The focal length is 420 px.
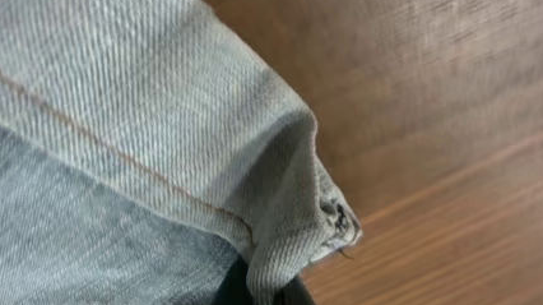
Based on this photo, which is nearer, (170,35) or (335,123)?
(170,35)

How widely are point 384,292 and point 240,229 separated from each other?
84 millimetres

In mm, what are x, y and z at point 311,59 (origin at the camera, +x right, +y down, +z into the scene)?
(8, -19, 84)

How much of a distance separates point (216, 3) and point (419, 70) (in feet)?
0.163

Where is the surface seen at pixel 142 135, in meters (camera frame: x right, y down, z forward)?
(-0.026, -0.003, 0.082)

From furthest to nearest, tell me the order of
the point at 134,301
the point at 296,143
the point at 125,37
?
the point at 134,301 → the point at 296,143 → the point at 125,37

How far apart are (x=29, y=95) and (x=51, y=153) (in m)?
0.013

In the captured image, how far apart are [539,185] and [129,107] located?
0.133m

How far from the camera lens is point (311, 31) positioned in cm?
8.0

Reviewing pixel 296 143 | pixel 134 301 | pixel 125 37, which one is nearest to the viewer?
pixel 125 37

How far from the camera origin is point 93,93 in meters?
0.074

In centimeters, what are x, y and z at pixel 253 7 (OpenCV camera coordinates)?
(-0.3, -2.7, 7.4)

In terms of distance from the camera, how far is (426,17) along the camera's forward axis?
8.5 centimetres

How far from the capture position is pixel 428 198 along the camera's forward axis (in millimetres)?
126

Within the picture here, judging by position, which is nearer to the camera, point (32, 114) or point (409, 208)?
point (32, 114)

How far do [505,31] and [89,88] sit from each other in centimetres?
9.0

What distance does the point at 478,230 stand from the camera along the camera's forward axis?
0.146 metres

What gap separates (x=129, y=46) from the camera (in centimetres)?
7.1

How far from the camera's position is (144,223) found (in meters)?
0.095

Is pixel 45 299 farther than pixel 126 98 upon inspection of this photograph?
Yes

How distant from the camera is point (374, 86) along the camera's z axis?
93mm

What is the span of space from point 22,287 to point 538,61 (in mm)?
138

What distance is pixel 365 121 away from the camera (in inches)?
3.92
